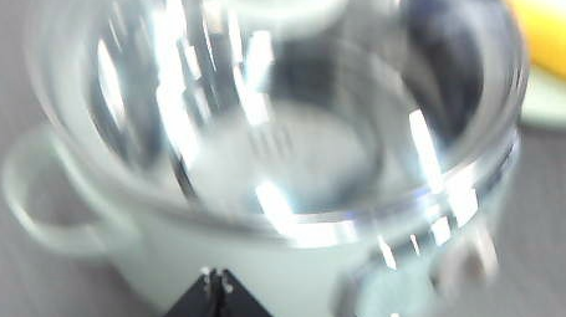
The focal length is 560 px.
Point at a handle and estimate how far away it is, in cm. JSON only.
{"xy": [40, 149], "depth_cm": 30.7}
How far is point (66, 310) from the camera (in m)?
0.38
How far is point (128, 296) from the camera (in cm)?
37.7
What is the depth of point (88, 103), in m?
0.30
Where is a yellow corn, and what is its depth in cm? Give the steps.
Location: (565, 46)
Edge pixels: (539, 65), (565, 14)
Size in the image = sqrt((565 - 539)^2 + (65 - 14)^2) = 57 px
Physical size ≈ 4.3 cm
Depth = focal length * physical size / size in the image = 560 * 4.3 / 57 = 42.2 cm
